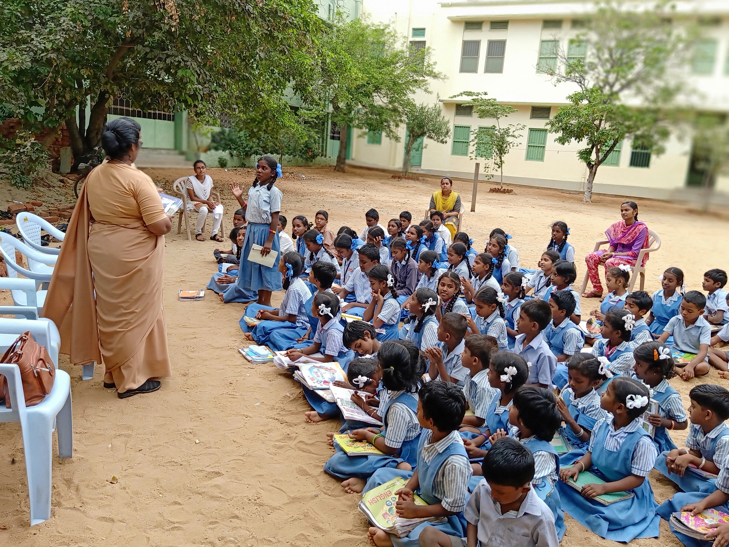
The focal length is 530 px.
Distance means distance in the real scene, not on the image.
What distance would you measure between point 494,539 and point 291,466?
4.35ft

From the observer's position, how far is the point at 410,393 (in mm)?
2912

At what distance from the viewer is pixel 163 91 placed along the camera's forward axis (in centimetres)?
791

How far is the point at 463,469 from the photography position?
236 cm

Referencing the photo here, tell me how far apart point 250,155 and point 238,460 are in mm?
16063

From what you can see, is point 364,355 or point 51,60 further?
point 51,60

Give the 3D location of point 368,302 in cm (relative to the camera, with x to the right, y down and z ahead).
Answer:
(5, 31, 564)

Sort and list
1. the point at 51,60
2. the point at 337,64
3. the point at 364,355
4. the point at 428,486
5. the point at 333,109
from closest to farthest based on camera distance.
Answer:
the point at 428,486 < the point at 364,355 < the point at 51,60 < the point at 337,64 < the point at 333,109

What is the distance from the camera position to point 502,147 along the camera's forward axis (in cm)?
1939

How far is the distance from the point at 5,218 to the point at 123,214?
223 inches

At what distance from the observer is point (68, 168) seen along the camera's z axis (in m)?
11.0

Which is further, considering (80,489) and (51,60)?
(51,60)

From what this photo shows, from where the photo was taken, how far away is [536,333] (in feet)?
12.1

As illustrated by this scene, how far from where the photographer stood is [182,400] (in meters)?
3.70

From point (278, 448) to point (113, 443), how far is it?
967 millimetres

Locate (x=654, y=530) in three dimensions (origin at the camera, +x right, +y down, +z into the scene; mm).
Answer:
(1483, 1313, 2709)

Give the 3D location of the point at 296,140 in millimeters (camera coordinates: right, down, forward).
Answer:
(-2659, -5159, 20578)

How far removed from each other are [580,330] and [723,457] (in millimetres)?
1631

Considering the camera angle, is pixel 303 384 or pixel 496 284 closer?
pixel 303 384

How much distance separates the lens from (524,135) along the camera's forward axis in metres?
20.2

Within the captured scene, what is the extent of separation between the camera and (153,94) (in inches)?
327

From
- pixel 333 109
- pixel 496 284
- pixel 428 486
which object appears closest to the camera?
pixel 428 486

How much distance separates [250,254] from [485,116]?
16265 mm
